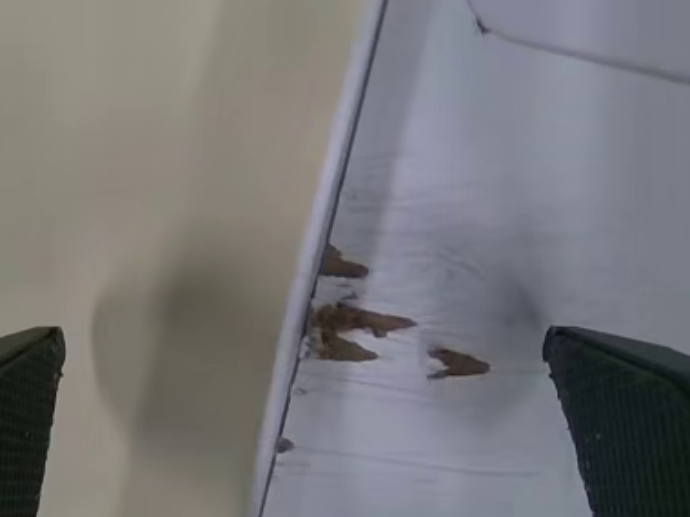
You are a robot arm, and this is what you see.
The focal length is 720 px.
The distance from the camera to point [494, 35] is 11 centimetres.
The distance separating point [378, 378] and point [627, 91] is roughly 6 centimetres.
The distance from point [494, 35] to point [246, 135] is 4 centimetres.
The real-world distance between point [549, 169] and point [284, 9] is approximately 5 centimetres.
